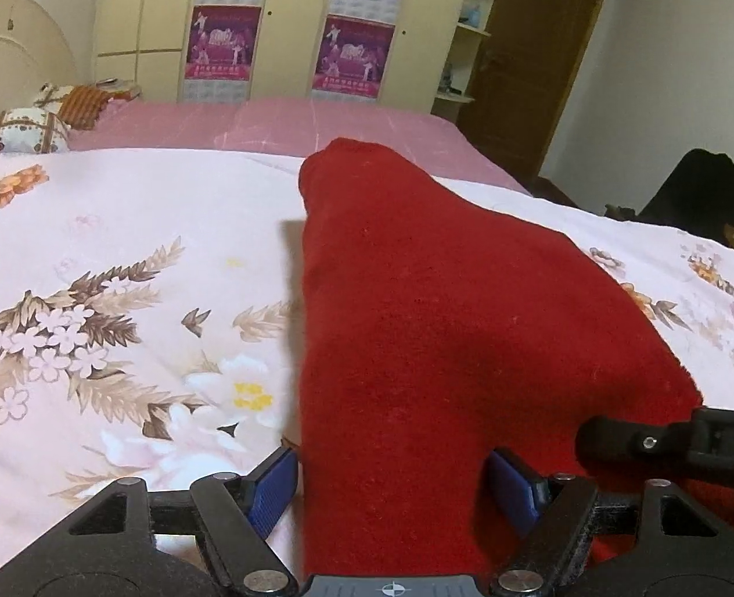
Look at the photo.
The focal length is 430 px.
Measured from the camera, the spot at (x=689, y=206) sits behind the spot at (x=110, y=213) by 5 feet.
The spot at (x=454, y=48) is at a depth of 9 feet.
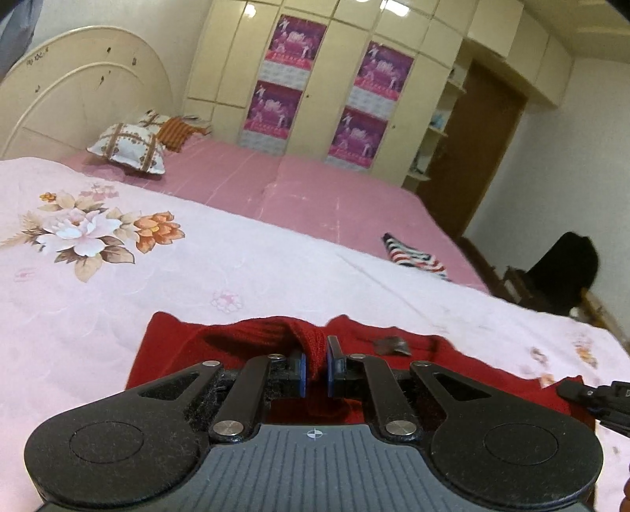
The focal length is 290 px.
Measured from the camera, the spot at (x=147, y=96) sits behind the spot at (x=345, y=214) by 1 foot.
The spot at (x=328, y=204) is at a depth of 4 feet.
